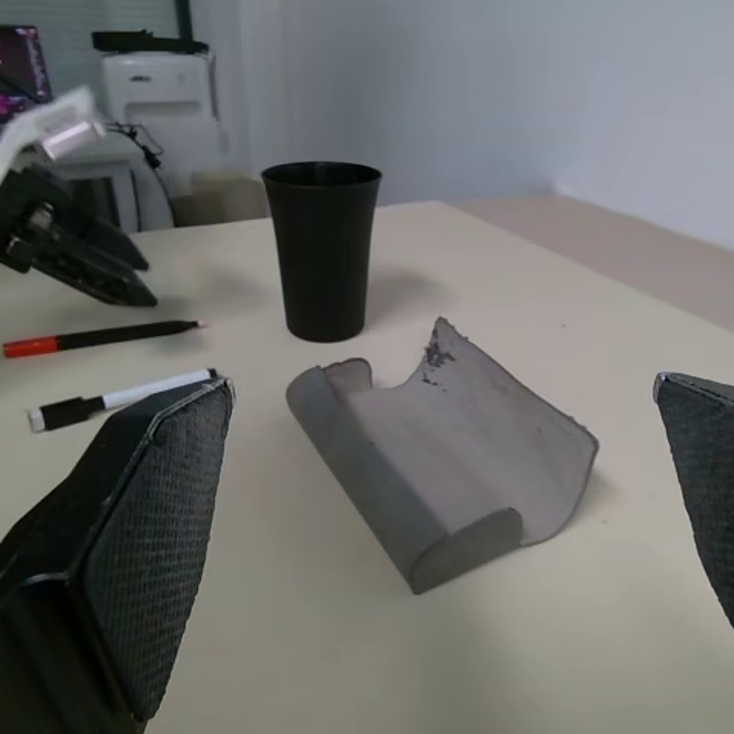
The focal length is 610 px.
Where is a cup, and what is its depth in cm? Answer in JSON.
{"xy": [321, 289], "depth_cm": 41.9}
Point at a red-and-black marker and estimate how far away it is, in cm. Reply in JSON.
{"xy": [62, 343], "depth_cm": 41.2}
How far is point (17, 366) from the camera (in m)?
0.40
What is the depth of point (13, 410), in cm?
35.3
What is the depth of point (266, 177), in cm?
41.8
